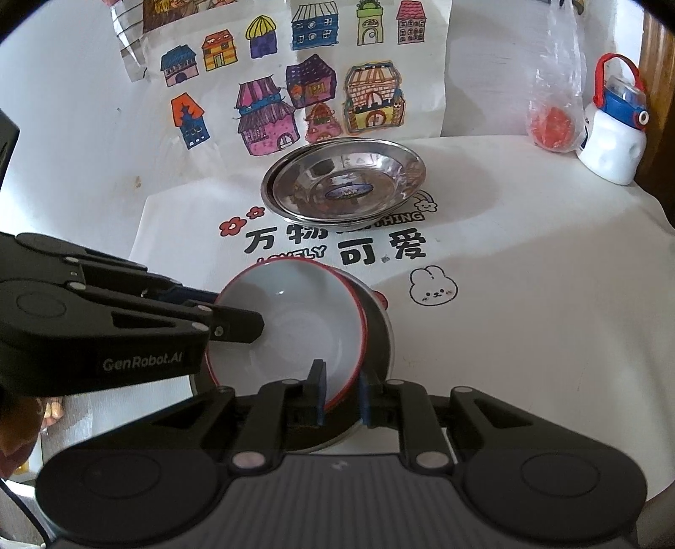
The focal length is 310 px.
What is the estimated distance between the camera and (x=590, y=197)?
0.965 feet

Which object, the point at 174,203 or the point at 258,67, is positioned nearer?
the point at 258,67

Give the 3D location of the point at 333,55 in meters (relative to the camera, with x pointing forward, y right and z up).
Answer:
(0.293, -0.008, 0.283)

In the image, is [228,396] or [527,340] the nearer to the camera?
[228,396]

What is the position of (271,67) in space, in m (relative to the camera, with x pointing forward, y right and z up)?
(0.292, -0.081, 0.266)

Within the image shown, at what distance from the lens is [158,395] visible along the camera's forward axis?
0.214 m

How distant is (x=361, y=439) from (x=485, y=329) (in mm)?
122

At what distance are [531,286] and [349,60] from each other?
0.322 meters

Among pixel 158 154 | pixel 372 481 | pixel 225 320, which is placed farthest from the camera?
pixel 158 154

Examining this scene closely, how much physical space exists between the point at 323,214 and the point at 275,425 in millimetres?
244

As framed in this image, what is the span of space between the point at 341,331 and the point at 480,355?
11.7 centimetres

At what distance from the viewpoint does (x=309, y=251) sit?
11.24 inches

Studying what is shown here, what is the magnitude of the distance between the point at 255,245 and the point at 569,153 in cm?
47.3

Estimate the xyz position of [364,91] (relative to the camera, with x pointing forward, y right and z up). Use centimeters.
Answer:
(33.5, 2.9, 25.5)

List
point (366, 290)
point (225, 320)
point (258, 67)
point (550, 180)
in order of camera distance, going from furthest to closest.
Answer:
point (550, 180)
point (258, 67)
point (366, 290)
point (225, 320)

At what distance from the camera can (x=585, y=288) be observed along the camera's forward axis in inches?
8.82

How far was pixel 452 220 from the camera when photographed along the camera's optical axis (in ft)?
0.949

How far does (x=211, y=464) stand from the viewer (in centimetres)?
5.1

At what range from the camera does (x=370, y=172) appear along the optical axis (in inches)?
13.03

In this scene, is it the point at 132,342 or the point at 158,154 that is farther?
the point at 158,154

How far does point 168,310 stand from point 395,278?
0.615 ft

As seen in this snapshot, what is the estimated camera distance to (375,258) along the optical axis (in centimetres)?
27.2

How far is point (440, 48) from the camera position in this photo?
29.0 centimetres
